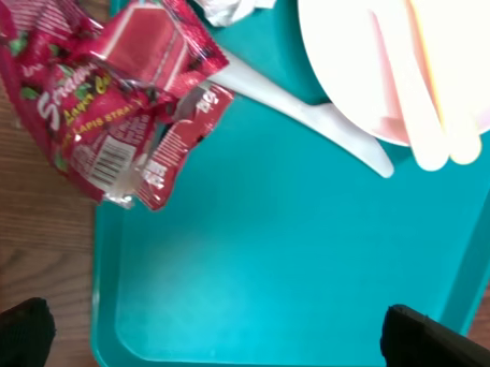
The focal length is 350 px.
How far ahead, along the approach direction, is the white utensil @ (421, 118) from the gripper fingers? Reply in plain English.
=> The fingertips would draw level with the white utensil @ (421, 118) after a forward move of 5.5 inches.
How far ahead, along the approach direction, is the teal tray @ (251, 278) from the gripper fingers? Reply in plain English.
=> The fingertips would draw level with the teal tray after a forward move of 5.4 inches.
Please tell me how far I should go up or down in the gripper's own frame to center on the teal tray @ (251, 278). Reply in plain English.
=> The up/down offset of the teal tray @ (251, 278) from the tool axis, in the gripper's own frame, is 4.0 inches down.
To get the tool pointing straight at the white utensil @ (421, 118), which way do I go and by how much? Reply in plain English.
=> Pointing the fingers straight at the white utensil @ (421, 118) calls for a shift of 4.9 inches right and 0.8 inches up.
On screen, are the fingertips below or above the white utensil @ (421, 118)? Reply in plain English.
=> In the image, the fingertips are below the white utensil @ (421, 118).
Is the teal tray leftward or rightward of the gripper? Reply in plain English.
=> Aligning the TCP with the teal tray requires a shift to the right.
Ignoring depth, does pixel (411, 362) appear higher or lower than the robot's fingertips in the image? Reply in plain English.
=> Pixel (411, 362) is lower in the image.
